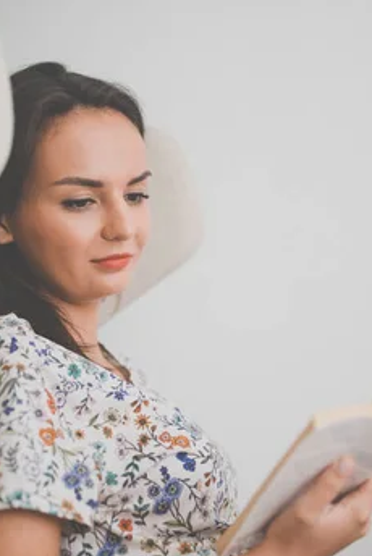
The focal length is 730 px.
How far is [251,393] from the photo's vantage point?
156 cm

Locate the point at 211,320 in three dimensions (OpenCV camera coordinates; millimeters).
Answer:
(53, 90, 1535)

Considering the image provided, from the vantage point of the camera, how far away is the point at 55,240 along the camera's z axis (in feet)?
3.05

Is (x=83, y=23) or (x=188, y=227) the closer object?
(x=188, y=227)

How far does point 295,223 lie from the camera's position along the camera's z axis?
1556 mm

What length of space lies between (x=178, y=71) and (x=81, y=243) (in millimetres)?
685

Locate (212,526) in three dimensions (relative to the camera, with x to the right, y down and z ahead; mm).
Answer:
(31, 294, 853)

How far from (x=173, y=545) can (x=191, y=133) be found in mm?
918

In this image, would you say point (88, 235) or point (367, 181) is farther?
point (367, 181)

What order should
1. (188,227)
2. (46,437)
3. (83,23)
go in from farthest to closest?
(83,23) → (188,227) → (46,437)

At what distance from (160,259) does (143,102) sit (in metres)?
0.41

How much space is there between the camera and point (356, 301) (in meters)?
1.58

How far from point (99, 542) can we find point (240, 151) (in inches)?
37.6

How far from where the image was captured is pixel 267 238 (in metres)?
1.55

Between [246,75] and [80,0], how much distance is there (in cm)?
35

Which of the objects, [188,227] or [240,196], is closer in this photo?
[188,227]

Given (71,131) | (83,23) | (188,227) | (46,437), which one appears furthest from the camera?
(83,23)

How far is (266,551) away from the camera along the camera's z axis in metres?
0.69

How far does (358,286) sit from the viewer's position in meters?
1.58

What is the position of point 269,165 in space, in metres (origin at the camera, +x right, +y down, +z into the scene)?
(0.17, -0.23, 1.54)

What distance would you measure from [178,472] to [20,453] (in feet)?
0.70

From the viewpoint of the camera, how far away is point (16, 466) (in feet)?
2.16

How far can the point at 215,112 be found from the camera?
1.52 metres
